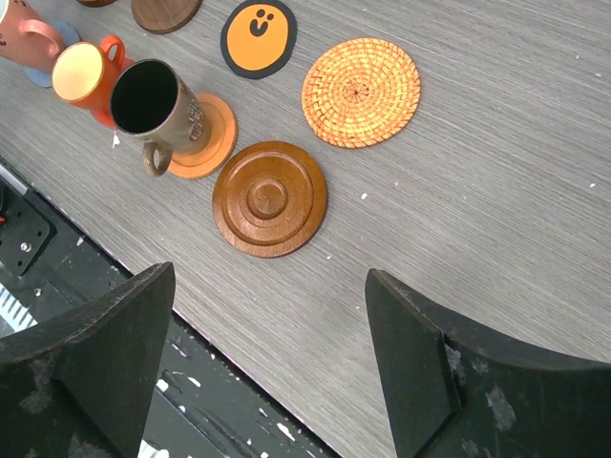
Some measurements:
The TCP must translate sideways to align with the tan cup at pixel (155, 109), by 10.7 centimeters left.
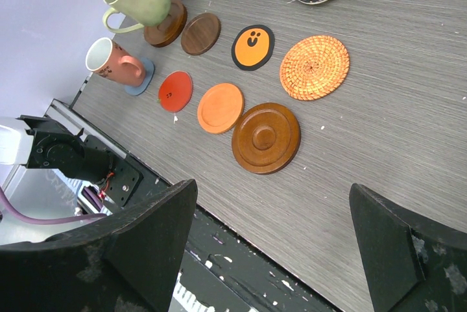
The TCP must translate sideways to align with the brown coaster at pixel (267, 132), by 1.0 centimeters left.
